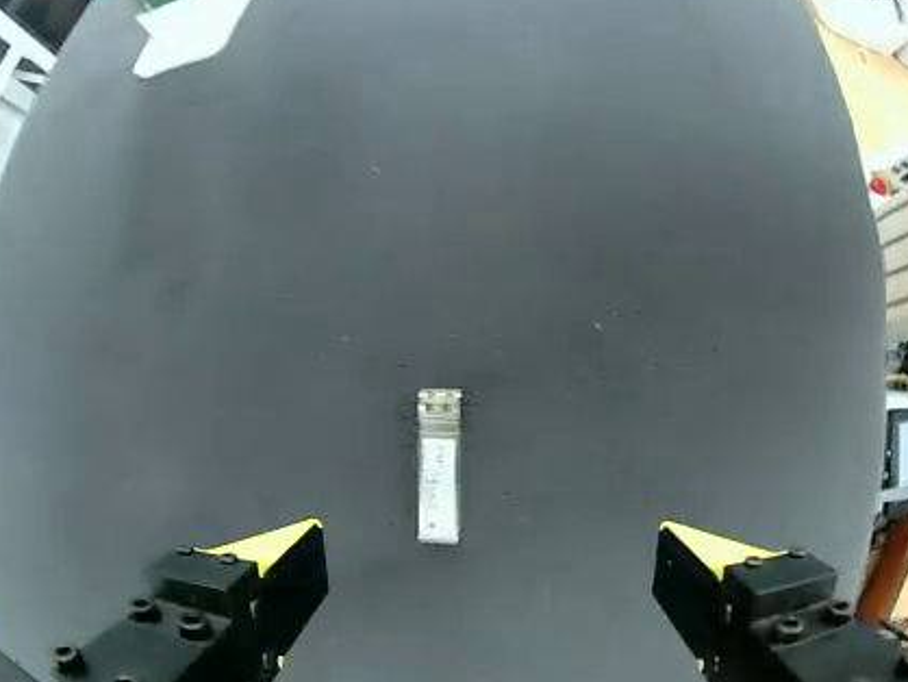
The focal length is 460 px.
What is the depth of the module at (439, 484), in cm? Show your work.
True size ≈ 5.6 cm
Opposite edges: (439, 389), (439, 544)
Size in pixels = 544 − 389 = 155 px
Distance = focal length × true size / size in pixels = 460 × 5.6 / 155 = 16.6 cm
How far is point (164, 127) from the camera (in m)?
0.20
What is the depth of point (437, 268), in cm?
17.2
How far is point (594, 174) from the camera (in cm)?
17.3
